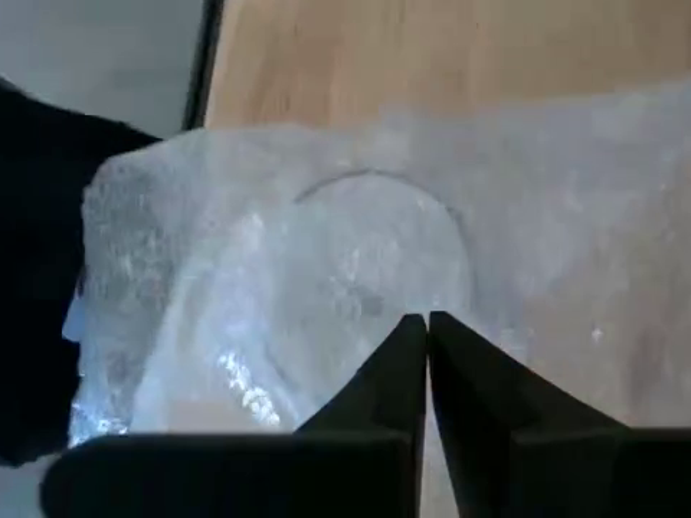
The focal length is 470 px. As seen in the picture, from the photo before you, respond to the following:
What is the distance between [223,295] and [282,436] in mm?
270

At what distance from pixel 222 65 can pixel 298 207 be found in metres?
0.130

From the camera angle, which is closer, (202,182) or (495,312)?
(495,312)

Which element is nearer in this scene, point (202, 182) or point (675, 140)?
point (675, 140)

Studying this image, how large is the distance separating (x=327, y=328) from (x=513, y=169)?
13.8 cm

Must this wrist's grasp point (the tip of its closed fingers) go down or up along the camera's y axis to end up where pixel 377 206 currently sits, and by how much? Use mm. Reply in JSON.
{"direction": "up", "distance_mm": 50}

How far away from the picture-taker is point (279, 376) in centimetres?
27.6

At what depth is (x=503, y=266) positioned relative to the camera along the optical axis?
0.244 m

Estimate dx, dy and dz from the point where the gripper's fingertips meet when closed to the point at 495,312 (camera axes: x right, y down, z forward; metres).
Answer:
(0.060, 0.010, 0.134)

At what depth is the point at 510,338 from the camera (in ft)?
0.778

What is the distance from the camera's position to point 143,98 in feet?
4.534

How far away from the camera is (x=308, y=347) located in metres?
0.275

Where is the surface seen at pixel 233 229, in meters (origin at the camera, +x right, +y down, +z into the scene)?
(-0.070, -0.019, 0.304)

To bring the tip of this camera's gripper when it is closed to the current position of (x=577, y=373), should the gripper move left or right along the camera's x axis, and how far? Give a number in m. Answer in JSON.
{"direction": "right", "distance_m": 0.096}

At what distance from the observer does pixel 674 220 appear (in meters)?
0.217

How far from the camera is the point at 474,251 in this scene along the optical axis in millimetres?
252

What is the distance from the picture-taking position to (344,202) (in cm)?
28.6

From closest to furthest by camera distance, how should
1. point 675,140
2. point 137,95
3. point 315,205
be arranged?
1. point 675,140
2. point 315,205
3. point 137,95

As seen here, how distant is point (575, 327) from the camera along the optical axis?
0.226 meters

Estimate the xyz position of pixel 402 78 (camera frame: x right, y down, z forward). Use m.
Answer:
(0.035, -0.111, 0.287)

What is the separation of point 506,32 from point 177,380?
288 mm

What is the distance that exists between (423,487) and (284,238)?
0.531ft

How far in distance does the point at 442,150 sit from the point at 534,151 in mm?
51

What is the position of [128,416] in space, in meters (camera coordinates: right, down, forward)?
(-0.136, 0.099, 0.304)

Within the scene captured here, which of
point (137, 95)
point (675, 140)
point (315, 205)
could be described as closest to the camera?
point (675, 140)

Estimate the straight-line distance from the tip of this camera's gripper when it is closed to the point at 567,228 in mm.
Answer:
164
